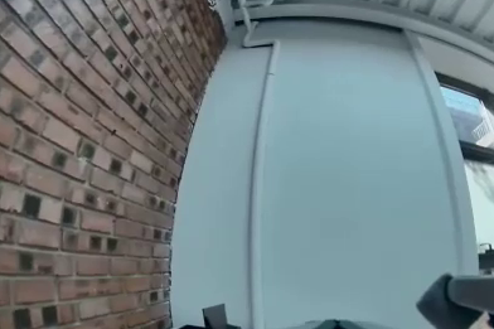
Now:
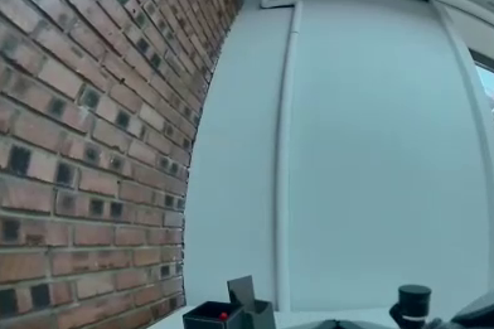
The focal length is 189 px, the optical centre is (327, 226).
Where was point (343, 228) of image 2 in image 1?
[311, 258]
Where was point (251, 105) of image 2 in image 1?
[229, 145]
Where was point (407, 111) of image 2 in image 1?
[372, 145]
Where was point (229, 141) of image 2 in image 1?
[210, 180]
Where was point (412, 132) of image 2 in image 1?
[376, 165]
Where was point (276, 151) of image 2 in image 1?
[251, 189]
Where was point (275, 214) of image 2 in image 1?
[250, 247]
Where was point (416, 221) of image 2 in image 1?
[380, 248]
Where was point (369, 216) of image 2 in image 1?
[335, 246]
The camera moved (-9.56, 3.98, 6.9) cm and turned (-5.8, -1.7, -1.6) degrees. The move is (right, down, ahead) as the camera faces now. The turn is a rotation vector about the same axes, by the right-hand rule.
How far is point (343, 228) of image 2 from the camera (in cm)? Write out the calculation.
Same point in image 1: (311, 258)
Lens distortion: small
Corrected for the turn = (311, 258) rotated by (5.8, 1.7, 1.6) degrees = (316, 238)
Disparity in x = 316 - 343 = -27 px
Pixels from centre = 316 - 327 = -11 px
Depth = (focal length * move right - pixels from centre * move ahead) / disparity = (189 * (-9.56) - (-11) * 6.9) / (-27) = (-1806.84 - (-75.9)) / (-27) = -1730.94 / (-27) = 64.1 cm
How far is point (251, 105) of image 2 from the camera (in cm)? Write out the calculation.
Same point in image 1: (229, 145)
Lens distortion: too large to triangulate
Depth ≈ 64.8 cm
